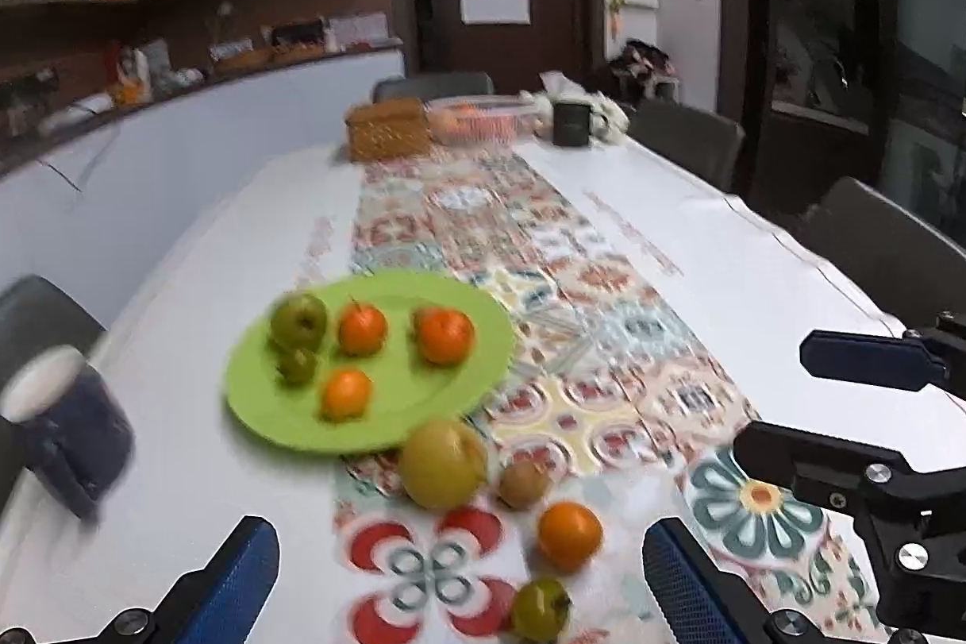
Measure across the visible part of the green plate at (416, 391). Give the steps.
Physical size ≈ 21.6 cm
Edges: (230, 406), (508, 319)
Size in the image = √((508 - 230)² + (406 - 319)²) = 291 px
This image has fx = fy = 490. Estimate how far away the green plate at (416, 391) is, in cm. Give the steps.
Depth = focal length × physical size / size in the image = 490 × 21.6 / 291 = 36.4 cm
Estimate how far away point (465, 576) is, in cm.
23.6
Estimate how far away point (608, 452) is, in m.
0.293
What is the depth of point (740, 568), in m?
0.220
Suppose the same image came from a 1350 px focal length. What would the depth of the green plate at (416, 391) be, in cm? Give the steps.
Depth = focal length × physical size / size in the image = 1350 × 21.6 / 291 = 100.2 cm
